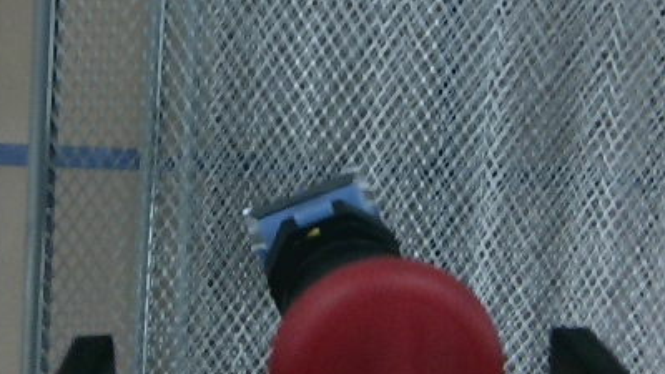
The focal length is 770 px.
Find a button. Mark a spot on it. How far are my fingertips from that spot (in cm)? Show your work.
Where the fingertips would meet: at (327, 354), depth: about 16.0 cm
Button: at (389, 361), depth: about 12.2 cm
Ahead = object depth - fingertip depth = 12.2 - 16.0 = -3.8 cm
Right of the fingertips: about 0.7 cm
Down from the fingertips: about -1.3 cm
Straight-line distance = sqrt(ahead^2 + right^2 + down^2) = sqrt((-3.8)^2 + 0.7^2 + (-1.3)^2) = 4.1 cm
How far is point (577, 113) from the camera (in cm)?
31.7
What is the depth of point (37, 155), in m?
0.188
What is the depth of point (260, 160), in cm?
33.2
